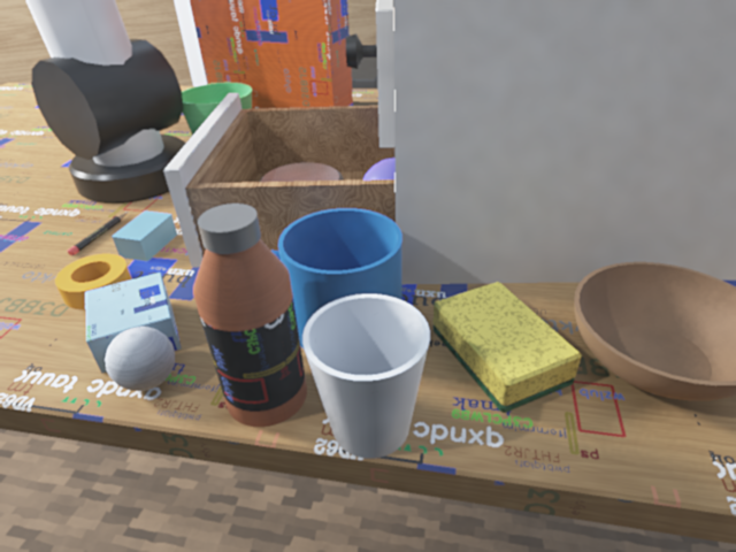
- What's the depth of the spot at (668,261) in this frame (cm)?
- 41.8 cm
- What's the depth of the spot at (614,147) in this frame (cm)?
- 36.4 cm
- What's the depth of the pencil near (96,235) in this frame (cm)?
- 51.7 cm
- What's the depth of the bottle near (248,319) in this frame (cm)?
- 27.3 cm
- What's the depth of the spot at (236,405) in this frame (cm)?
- 31.5 cm
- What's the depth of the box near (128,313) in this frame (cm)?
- 37.0 cm
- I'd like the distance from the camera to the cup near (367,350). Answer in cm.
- 31.9 cm
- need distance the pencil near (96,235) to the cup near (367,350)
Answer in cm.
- 34.9 cm
